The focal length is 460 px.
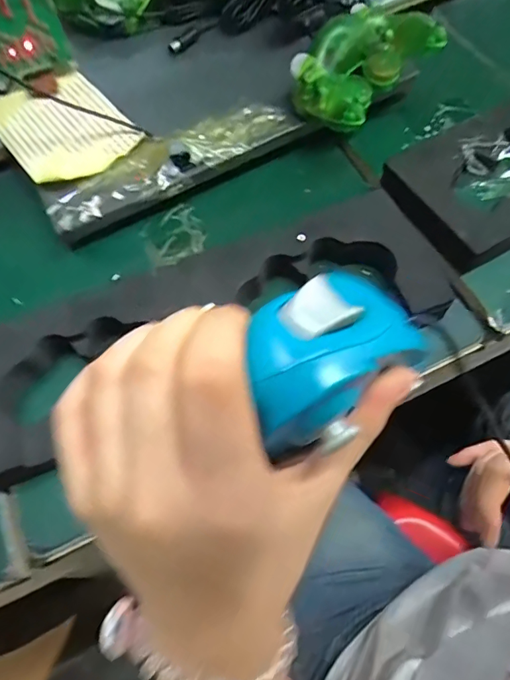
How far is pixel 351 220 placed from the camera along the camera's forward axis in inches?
16.61

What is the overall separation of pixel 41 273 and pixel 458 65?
504mm

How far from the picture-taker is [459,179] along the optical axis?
0.45 metres

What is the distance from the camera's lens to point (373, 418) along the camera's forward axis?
0.545ft

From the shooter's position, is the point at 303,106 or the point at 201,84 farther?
the point at 201,84

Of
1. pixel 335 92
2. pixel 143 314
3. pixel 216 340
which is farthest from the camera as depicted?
pixel 335 92

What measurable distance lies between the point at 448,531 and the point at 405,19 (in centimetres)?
59.8

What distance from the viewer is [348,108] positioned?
41.1 centimetres

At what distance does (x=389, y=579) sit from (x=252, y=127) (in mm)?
483

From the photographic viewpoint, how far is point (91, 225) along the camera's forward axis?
1.423ft

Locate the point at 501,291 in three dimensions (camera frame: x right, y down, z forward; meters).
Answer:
(0.215, -0.043, 0.406)

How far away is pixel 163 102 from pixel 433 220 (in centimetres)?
39.8

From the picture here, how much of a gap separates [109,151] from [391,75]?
0.951 feet

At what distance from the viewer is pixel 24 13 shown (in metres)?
0.48

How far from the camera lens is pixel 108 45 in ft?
1.84

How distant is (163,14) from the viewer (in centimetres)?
56.2

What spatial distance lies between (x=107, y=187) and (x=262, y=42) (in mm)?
274

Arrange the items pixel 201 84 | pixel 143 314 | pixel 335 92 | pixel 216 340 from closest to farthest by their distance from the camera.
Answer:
pixel 216 340 < pixel 143 314 < pixel 335 92 < pixel 201 84

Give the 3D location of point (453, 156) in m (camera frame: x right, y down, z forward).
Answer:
(0.185, -0.171, 0.434)

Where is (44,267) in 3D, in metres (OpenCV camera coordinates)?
(-0.208, -0.072, 0.458)

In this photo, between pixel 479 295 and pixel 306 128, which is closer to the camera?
pixel 479 295

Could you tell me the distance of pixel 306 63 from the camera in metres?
0.44

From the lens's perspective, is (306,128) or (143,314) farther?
(306,128)
